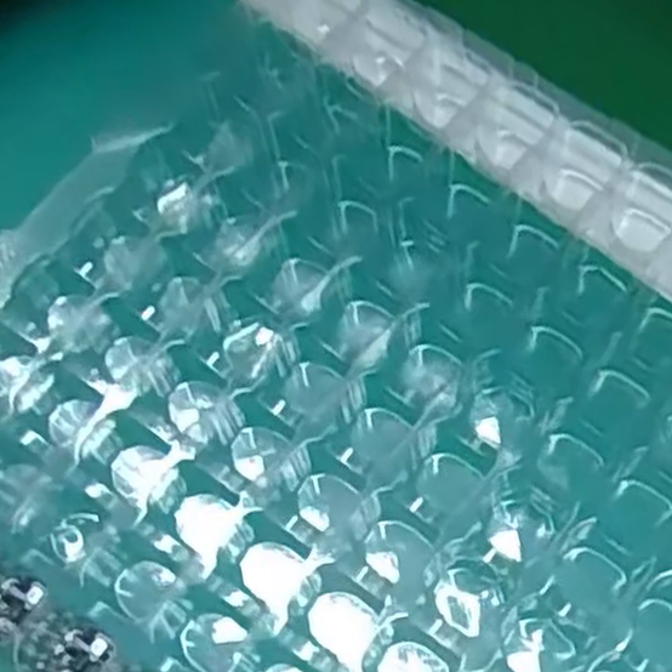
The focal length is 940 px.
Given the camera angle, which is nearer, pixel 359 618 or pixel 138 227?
pixel 359 618

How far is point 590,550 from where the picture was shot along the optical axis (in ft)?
1.060

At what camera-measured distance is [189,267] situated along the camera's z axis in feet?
1.235

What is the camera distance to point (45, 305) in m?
0.372

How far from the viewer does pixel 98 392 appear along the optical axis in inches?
14.18

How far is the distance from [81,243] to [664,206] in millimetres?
228

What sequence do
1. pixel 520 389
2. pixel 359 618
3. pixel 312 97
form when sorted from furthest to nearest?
pixel 312 97
pixel 520 389
pixel 359 618

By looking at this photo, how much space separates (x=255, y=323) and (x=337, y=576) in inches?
4.20

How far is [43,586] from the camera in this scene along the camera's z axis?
327mm

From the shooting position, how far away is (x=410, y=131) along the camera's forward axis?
39.5 centimetres

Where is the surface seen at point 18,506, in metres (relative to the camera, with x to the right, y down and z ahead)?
(-0.114, 0.062, 0.342)

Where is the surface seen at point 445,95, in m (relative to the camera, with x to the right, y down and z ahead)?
(0.046, -0.096, 0.412)

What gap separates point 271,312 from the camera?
366 mm

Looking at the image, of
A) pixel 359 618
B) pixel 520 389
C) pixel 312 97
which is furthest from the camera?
pixel 312 97

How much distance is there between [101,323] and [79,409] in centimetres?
3.4

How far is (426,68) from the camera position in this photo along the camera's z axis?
0.416 meters

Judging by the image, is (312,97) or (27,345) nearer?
(27,345)

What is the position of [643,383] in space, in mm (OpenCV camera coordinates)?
(115, 18, 348)

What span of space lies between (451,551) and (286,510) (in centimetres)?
6.1

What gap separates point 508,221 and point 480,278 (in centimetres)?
2.8

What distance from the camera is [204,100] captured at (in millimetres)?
401

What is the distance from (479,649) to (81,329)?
190mm
